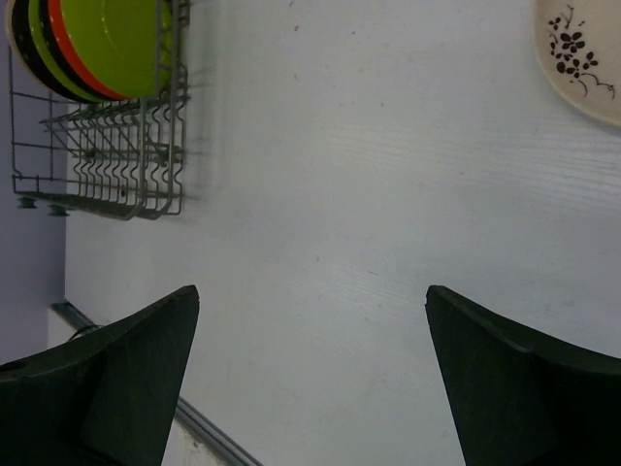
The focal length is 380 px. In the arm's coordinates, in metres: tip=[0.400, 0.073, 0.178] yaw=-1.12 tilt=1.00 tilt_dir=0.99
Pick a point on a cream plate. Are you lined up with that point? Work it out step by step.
Cream plate: pixel (580, 60)
Where the gripper would land, going straight down: (463, 257)
Error right in the picture ≈ 0.074 m
Error up in the picture ≈ 0.126 m
Picture right, in the arm's axes = (cos(yaw), sin(yaw)) = (cos(-1.12), sin(-1.12)) = (0.436, -0.900)
Picture up, in the arm's axes = (-sin(yaw), cos(yaw)) = (0.900, 0.436)
Move = error right · picture right + error up · picture up = 0.074 · (0.436, -0.900) + 0.126 · (0.900, 0.436) = (0.146, -0.012) m
Goal = tip + move = (0.400, 0.073) + (0.146, -0.012) = (0.546, 0.061) m
Distance to move = √(0.146² + (-0.012)²) = 0.146 m
Lined up (within 0.02 m)? 0.146 ≥ 0.02, so no
